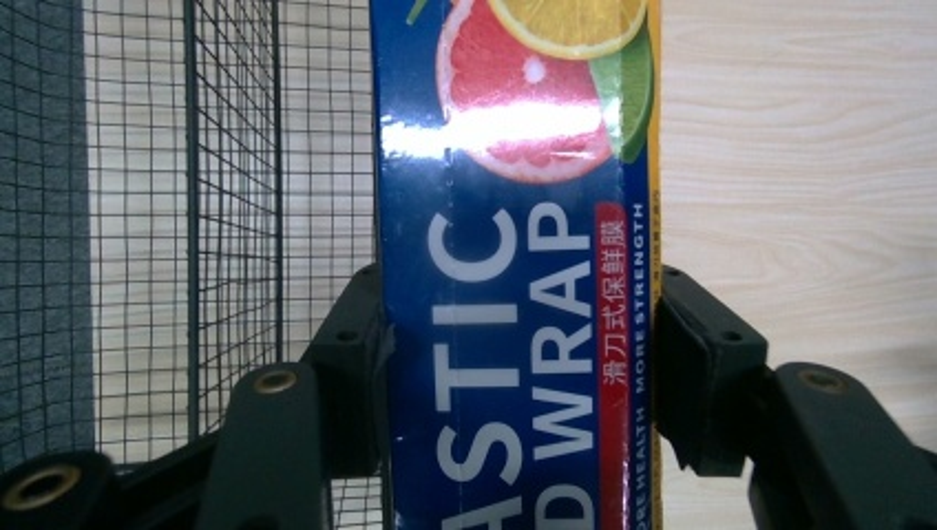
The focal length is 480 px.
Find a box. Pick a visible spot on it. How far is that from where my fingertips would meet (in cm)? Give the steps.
Where the fingertips would meet: at (509, 297), depth: about 11.4 cm
Box: at (516, 85), depth: about 7.9 cm
Ahead = object depth - fingertip depth = 7.9 - 11.4 = -3.5 cm
Right of the fingertips: about -0.2 cm
Down from the fingertips: about -3.7 cm
Total distance = sqrt(ahead^2 + right^2 + down^2) = sqrt((-3.5)^2 + (-0.2)^2 + (-3.7)^2) = 5.1 cm
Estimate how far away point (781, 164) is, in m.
0.384
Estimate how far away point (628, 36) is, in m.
0.078
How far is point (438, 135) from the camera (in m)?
0.080
